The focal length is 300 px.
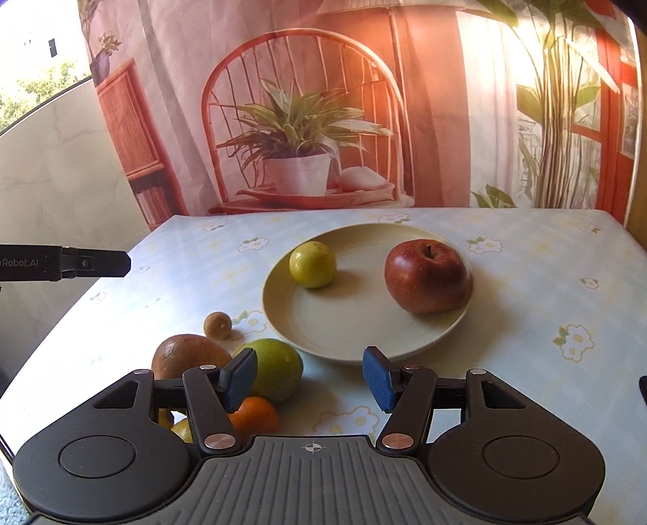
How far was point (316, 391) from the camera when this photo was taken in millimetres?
216

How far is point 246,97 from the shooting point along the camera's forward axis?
19.15 inches

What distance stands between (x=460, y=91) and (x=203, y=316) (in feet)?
1.659

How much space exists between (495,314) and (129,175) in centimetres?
86.5

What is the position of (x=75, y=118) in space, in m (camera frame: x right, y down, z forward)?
(-0.756, -0.528, 0.645)

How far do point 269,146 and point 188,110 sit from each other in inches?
8.05

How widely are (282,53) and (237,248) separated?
1.154 ft

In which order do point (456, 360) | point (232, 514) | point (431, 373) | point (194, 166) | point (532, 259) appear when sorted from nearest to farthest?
point (232, 514), point (431, 373), point (456, 360), point (532, 259), point (194, 166)

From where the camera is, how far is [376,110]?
1.451 feet

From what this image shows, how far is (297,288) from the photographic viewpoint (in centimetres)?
30.9

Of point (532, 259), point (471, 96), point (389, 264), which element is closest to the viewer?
point (389, 264)

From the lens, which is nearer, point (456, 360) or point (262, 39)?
point (456, 360)

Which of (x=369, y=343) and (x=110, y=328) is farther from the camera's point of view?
(x=110, y=328)

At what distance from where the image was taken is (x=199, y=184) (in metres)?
0.654

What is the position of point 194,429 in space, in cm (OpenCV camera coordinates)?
(-2.7, 3.5, 6.1)

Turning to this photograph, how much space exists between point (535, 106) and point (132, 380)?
597mm

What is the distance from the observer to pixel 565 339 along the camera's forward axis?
0.184 m

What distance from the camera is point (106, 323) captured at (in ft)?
1.128

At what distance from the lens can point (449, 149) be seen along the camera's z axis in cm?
45.1

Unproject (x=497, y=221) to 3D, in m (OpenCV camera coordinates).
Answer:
(0.255, -0.083, 0.351)

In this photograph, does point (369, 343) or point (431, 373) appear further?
point (369, 343)

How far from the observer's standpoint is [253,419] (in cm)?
17.3

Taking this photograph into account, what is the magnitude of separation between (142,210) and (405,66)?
757mm
